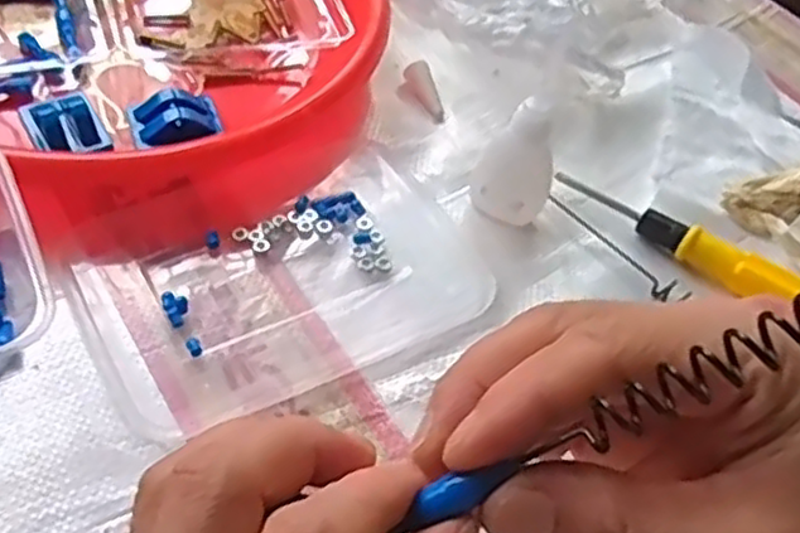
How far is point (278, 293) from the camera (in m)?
0.359
